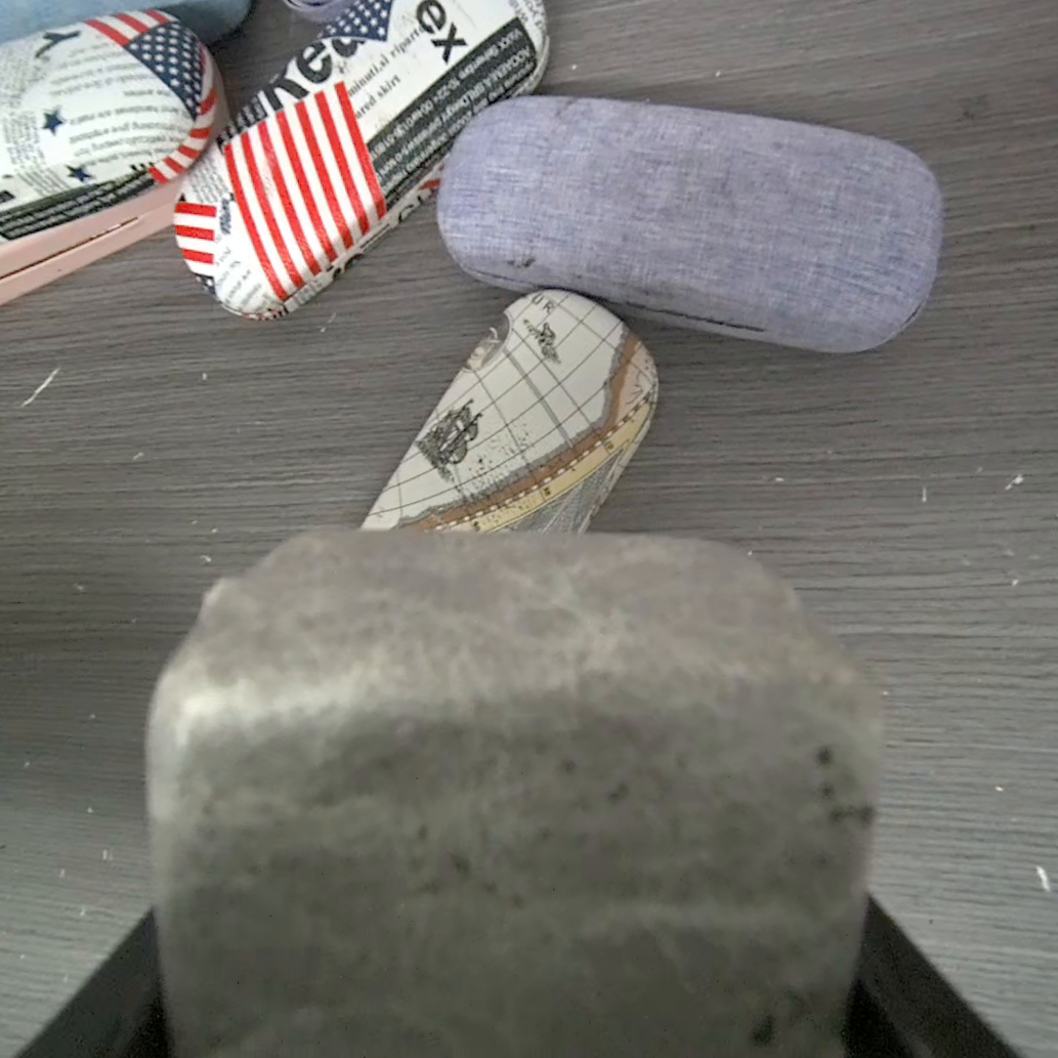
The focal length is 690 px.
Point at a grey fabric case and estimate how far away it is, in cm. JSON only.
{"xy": [752, 227], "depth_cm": 20.3}
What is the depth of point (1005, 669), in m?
0.207
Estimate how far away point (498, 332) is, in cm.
22.3
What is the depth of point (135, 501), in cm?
28.8
